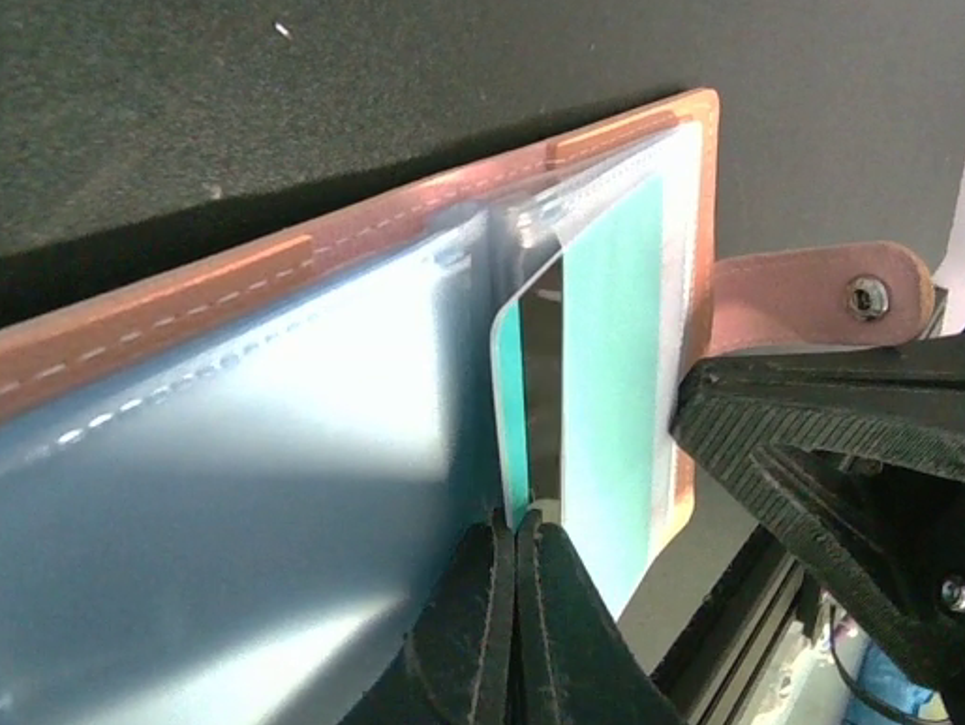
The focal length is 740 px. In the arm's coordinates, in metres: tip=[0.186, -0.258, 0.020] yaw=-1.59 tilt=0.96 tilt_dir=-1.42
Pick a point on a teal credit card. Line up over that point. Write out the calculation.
Teal credit card: pixel (577, 337)
Where the gripper would land: (433, 524)
Offset right in the picture ≈ 0.015 m
Offset up in the picture ≈ 0.026 m
Picture right, in the arm's axes = (cos(yaw), sin(yaw)) = (cos(-1.59), sin(-1.59)) = (-0.019, -1.000)
Picture up, in the arm's axes = (-sin(yaw), cos(yaw)) = (1.000, -0.019)
Move = offset right · picture right + offset up · picture up = 0.015 · (-0.019, -1.000) + 0.026 · (1.000, -0.019) = (0.026, -0.015) m
New position = tip + move = (0.186, -0.258) + (0.026, -0.015) = (0.212, -0.273) m
Distance to move = √(0.026² + (-0.015)²) = 0.030 m
Lined up to begin with (within 0.02 m)? 0.030 ≥ 0.02, so no
